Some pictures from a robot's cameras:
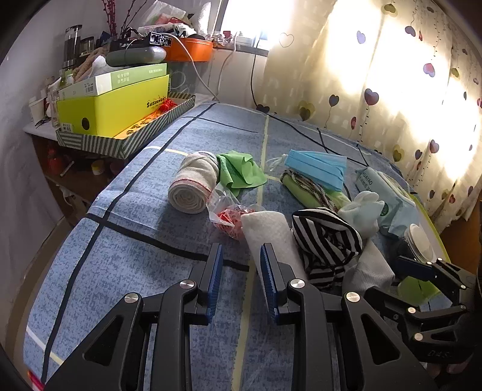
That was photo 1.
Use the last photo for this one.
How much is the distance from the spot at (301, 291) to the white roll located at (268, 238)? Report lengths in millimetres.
About 81 millimeters
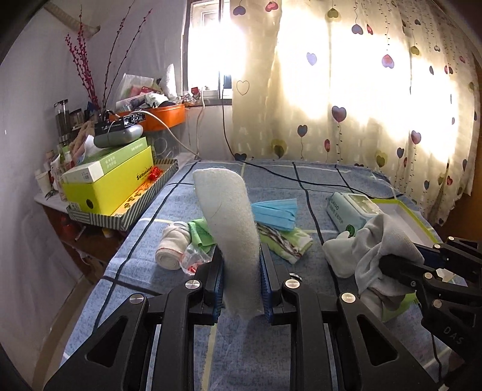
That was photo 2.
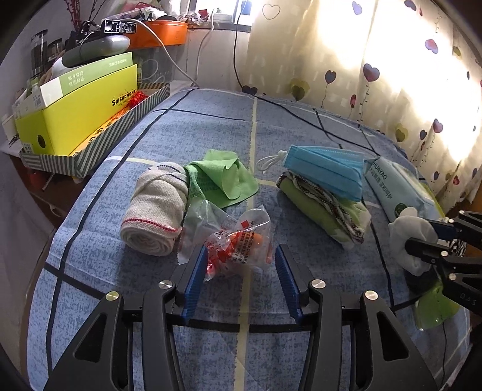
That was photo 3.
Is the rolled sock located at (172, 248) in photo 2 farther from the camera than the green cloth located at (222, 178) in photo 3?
Yes
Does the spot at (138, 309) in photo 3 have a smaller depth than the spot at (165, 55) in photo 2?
Yes
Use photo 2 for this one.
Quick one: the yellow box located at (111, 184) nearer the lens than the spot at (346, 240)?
No
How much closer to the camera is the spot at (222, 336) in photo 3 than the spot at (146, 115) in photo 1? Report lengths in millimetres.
269 millimeters
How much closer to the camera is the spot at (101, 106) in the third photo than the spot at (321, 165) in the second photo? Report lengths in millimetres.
369 millimeters
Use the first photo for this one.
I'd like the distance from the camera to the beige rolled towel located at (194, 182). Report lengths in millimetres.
About 176 millimeters
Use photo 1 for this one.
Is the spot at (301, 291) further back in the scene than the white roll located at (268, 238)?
No
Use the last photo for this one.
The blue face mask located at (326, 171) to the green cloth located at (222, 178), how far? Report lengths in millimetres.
About 97 millimeters
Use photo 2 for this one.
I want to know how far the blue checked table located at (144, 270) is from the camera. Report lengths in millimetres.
About 242 millimeters
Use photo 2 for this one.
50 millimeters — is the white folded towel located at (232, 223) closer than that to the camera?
No
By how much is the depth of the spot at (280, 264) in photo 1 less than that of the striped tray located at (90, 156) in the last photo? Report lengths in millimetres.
86 millimeters
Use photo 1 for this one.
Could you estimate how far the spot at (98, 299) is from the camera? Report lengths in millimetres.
About 107 millimeters
